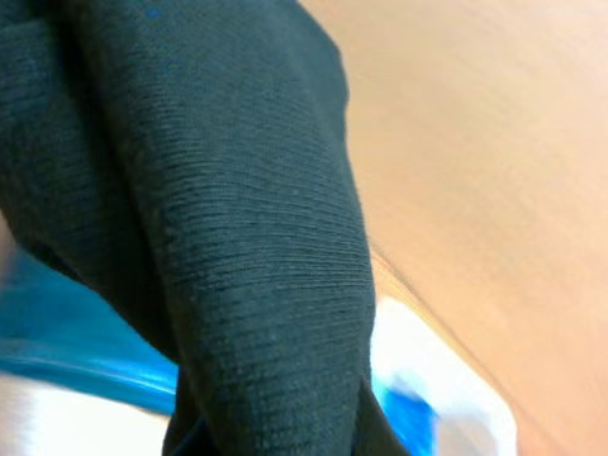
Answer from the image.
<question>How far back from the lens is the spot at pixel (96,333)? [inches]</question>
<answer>11.4 inches.</answer>
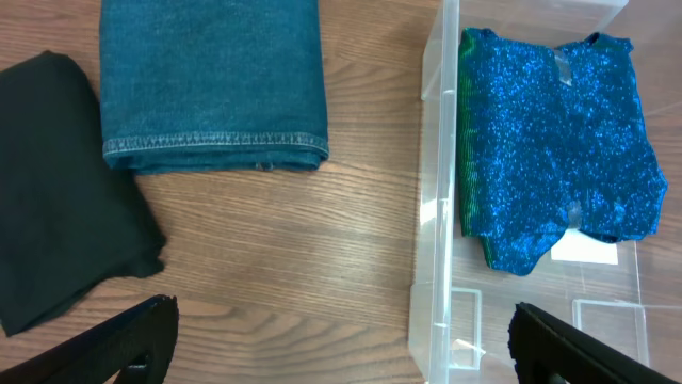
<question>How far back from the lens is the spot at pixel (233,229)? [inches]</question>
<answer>13.8 inches.</answer>
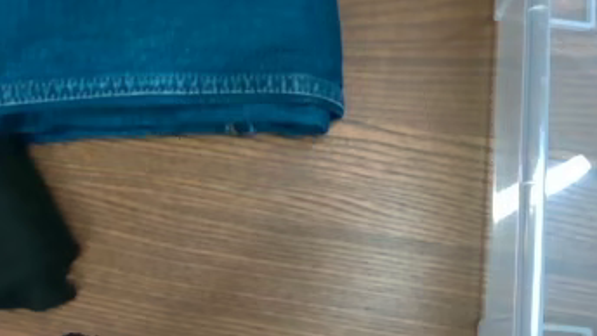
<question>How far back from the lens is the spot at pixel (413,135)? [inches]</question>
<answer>14.4 inches.</answer>
